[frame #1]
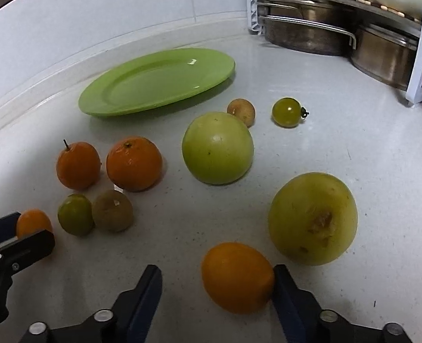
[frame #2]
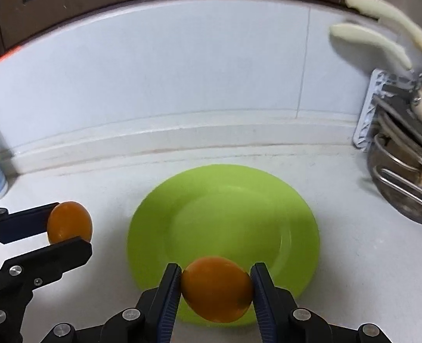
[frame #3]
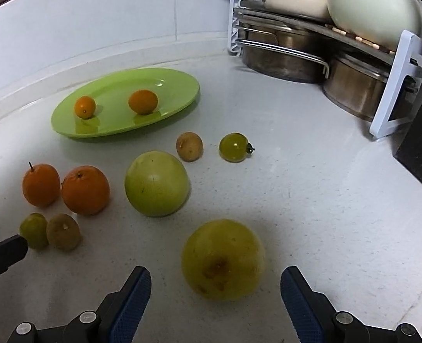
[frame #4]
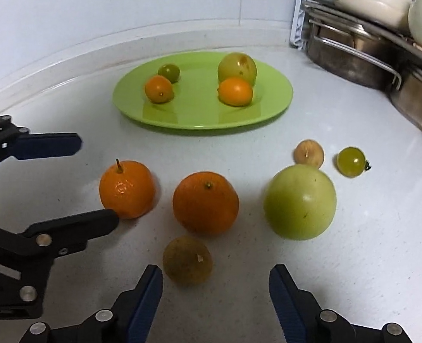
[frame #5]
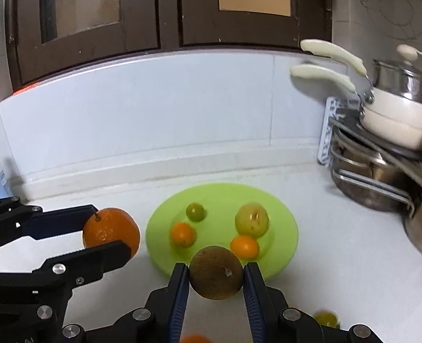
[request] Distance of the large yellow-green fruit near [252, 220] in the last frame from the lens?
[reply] 0.306 m
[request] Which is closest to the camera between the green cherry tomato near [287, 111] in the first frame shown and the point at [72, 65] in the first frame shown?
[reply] the green cherry tomato near [287, 111] in the first frame shown
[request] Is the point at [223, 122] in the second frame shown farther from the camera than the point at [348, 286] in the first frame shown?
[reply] yes
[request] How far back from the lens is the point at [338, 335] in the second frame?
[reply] 0.058 m
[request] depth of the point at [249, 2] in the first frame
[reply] 0.429 m
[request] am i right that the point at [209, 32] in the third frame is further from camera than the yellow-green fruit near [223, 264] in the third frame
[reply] yes
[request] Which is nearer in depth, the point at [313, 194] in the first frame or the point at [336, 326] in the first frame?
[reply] the point at [336, 326] in the first frame
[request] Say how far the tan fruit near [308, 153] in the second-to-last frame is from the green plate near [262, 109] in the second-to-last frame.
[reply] 0.078 m
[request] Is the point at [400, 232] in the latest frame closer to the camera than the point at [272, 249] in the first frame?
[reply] no
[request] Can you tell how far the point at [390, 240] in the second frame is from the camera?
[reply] 0.247 m
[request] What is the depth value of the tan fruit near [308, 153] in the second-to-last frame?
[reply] 0.185 m
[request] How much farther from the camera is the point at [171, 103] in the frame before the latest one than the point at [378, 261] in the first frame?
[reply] 0.153 m
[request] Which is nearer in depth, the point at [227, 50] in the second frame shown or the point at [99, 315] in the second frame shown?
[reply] the point at [99, 315] in the second frame shown
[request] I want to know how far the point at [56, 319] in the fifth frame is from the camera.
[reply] 0.065 m
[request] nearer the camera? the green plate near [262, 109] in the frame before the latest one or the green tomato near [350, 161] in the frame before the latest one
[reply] the green tomato
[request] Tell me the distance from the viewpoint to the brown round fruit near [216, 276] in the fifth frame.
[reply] 0.102 m
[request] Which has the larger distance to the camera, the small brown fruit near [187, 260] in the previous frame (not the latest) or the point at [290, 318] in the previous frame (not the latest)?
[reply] the small brown fruit near [187, 260] in the previous frame (not the latest)
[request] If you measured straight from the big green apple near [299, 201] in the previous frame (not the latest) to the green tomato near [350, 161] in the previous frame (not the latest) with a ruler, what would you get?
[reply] 0.094 m
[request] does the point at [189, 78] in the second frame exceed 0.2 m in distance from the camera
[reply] yes
